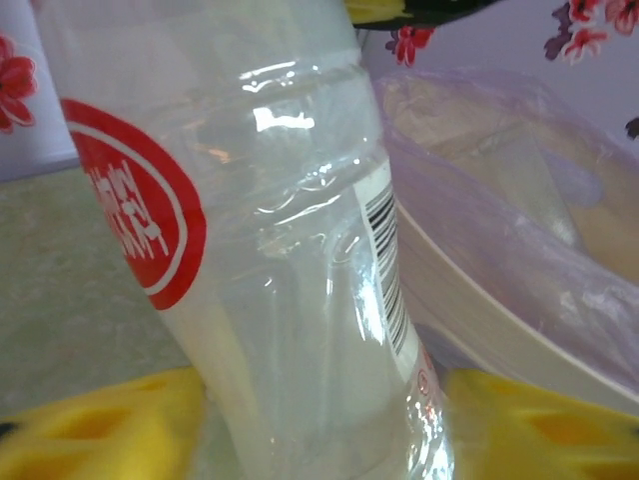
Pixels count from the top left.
nearest to cam (the spot at pixel (x=444, y=210)|the red label at (x=140, y=215)): the red label at (x=140, y=215)
the pale pink bag at (x=519, y=230) depth from viewpoint: 13 cm
the spot at pixel (x=36, y=44) rearward offset from the spot at pixel (x=348, y=252): 36 cm
the spot at pixel (x=215, y=153) z-depth: 6 cm
the spot at pixel (x=328, y=314) range from camera: 7 cm
